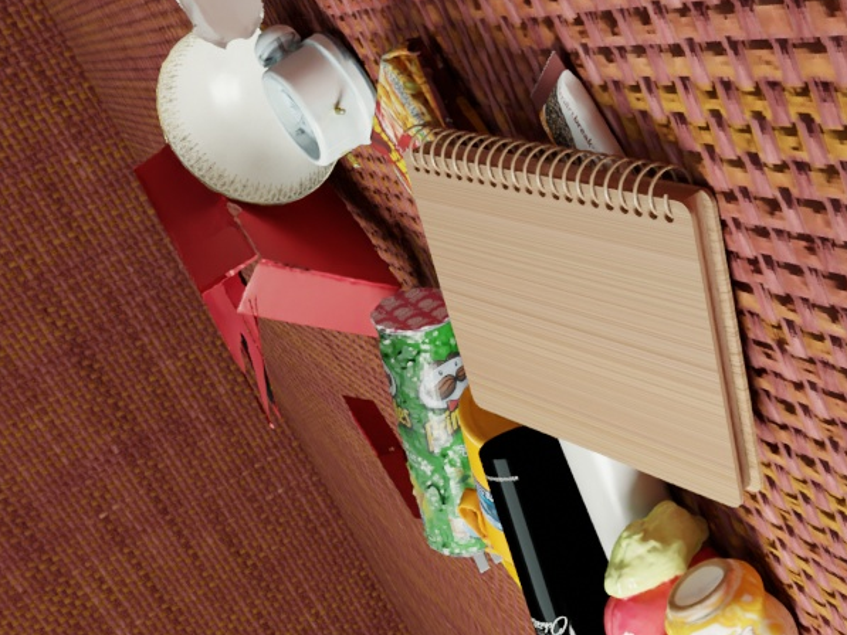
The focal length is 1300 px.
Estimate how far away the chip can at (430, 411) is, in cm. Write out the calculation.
Edges: (421, 287), (482, 568)
Physical size across the view ≈ 23.4 cm
Size in pixels = √((482 - 421)² + (568 - 287)²) = 288 px
Distance = focal length × physical size / size in pixels = 1300 × 23.4 / 288 = 105.6 cm
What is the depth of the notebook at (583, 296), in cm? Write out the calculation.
Edges: (420, 140), (758, 489)
Physical size across the view ≈ 24.5 cm
Size in pixels = √((758 - 420)² + (489 - 140)²) = 486 px
Distance = focal length × physical size / size in pixels = 1300 × 24.5 / 486 = 65.5 cm
